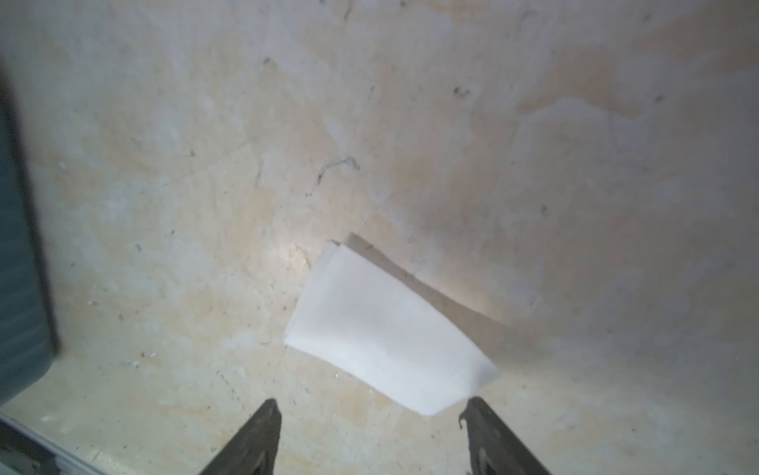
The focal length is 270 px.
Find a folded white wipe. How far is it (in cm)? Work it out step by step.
Pixel: (386, 333)
Endpoints: (304, 289), (485, 384)
Span in pixels = √((485 − 304)² + (384 − 289)²) = 204 px
Actual span ≈ 8.8 cm
Distance from the camera = focal length × actual span ÷ span in pixels = 270 × 8.8 ÷ 204 = 11.6 cm
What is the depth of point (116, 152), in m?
0.12
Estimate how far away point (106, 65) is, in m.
0.10
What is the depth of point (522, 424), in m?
0.12
